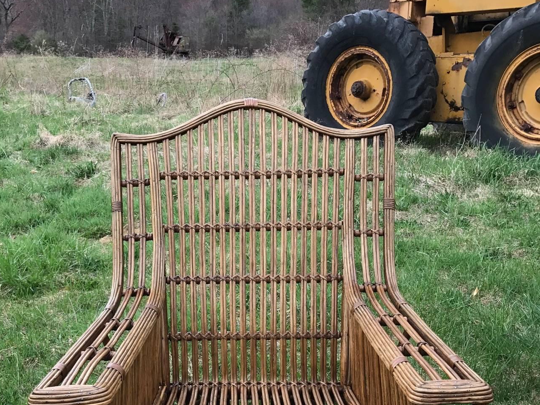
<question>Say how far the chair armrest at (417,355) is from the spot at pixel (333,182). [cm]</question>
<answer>The estimated distance from the spot at pixel (333,182) to the chair armrest at (417,355) is 62 centimeters.</answer>
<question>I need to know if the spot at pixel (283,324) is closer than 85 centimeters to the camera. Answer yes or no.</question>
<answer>No.</answer>
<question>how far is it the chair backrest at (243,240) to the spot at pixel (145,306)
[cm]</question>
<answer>The actual distance between the chair backrest at (243,240) and the spot at pixel (145,306) is close to 30 centimeters.</answer>
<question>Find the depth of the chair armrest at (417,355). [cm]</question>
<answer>The chair armrest at (417,355) is at a depth of 159 centimeters.</answer>
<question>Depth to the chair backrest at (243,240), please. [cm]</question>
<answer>The distance between the lens and the chair backrest at (243,240) is 210 centimeters.</answer>
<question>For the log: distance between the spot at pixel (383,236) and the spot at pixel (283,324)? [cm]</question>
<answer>The 3D distance between the spot at pixel (383,236) and the spot at pixel (283,324) comes to 33 centimeters.</answer>
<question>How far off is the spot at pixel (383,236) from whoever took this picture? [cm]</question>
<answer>The spot at pixel (383,236) appears at a camera distance of 203 centimeters.</answer>
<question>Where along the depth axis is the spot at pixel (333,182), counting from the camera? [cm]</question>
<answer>The spot at pixel (333,182) sits 206 centimeters from the camera.</answer>
